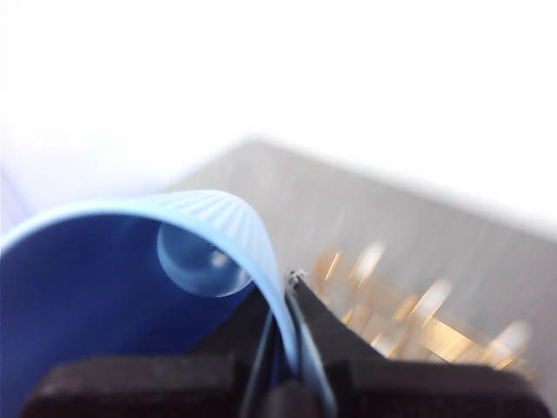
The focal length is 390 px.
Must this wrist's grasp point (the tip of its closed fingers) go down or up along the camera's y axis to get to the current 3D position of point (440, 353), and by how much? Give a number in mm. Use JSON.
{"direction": "down", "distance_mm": 165}

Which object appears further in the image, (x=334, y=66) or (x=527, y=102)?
(x=334, y=66)

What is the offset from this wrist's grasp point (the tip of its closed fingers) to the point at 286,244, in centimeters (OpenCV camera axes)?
(0.1, 3.9, 61.5)

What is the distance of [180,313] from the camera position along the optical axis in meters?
0.18

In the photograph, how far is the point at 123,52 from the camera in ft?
2.93

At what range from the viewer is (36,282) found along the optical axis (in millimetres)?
127

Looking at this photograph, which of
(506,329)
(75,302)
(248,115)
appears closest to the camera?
(75,302)

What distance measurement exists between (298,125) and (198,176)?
0.906ft

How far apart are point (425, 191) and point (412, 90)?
0.21 meters

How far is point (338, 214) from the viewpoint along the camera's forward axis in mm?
793

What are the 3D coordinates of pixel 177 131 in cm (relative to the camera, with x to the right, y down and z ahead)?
(-27.8, -19.6, 101.5)

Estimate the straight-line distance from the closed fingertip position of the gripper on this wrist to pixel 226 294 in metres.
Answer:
0.09

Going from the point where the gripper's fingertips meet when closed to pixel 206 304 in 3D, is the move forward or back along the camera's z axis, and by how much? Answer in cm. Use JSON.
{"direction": "forward", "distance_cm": 7.3}

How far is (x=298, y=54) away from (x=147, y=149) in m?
0.45

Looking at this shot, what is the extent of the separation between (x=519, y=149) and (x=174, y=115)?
75.9 centimetres

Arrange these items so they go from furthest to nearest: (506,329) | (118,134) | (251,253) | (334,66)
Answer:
1. (118,134)
2. (334,66)
3. (506,329)
4. (251,253)

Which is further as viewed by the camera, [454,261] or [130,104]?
[130,104]

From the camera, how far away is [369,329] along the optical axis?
22.26 inches

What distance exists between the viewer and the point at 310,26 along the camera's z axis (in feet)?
2.56

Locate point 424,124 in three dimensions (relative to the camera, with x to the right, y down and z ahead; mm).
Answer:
(261, -157, 741)

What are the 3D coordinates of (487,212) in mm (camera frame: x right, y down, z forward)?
(383, 8, 748)

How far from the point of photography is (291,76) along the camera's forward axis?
88.5cm

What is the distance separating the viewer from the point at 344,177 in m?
0.90

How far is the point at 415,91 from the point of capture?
0.72 meters

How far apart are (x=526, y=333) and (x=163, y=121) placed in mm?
867

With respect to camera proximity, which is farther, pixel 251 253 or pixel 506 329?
pixel 506 329

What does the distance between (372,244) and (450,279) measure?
0.14 m
